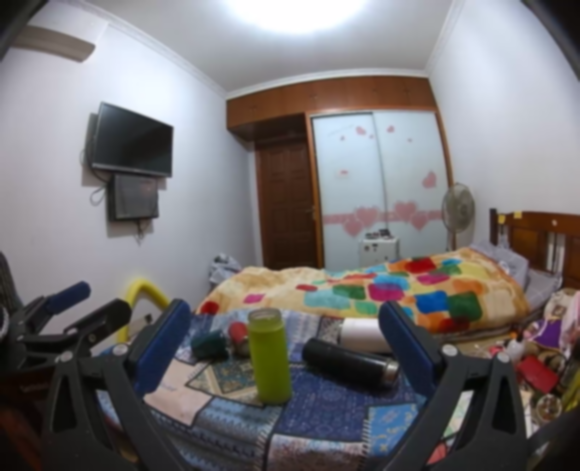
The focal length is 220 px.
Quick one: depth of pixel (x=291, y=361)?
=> Depth: 46.9 cm.
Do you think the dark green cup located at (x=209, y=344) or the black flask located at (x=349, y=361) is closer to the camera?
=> The closer one is the black flask.
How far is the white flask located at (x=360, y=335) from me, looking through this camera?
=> Roughly 44.4 cm.
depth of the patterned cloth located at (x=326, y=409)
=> Looks like 29.5 cm.
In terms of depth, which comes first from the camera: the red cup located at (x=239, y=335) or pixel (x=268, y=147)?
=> The red cup located at (x=239, y=335), I think.
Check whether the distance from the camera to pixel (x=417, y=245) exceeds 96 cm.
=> Yes
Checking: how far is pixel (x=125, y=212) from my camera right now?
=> Somewhere near 112.2 cm.
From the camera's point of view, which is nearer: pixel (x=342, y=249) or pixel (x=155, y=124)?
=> Pixel (x=155, y=124) is the nearer one.
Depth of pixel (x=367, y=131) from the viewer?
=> That's 209.9 cm.
